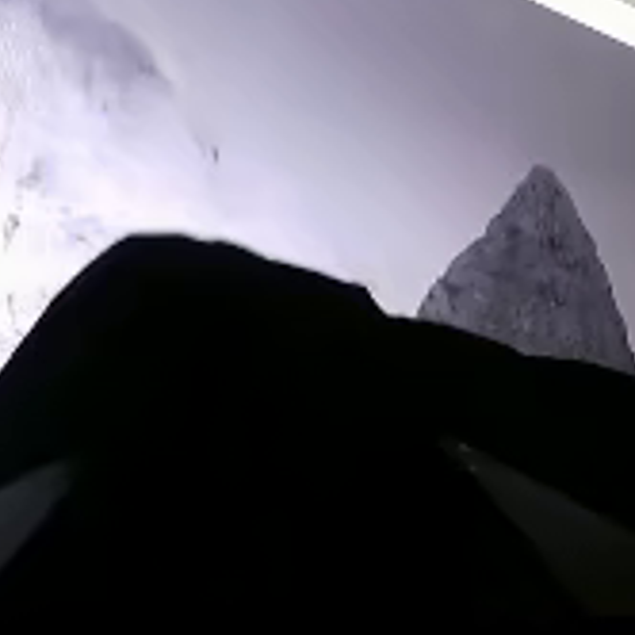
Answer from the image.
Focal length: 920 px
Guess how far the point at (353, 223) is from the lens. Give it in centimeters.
36.4 centimeters or so.
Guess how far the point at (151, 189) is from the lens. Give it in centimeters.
32.5 centimeters or so.
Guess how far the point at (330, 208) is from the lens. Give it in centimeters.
36.0 centimeters or so.
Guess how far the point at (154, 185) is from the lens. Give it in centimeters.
32.6 centimeters or so.
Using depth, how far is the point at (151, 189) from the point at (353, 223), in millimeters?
I'd say 84 millimeters.
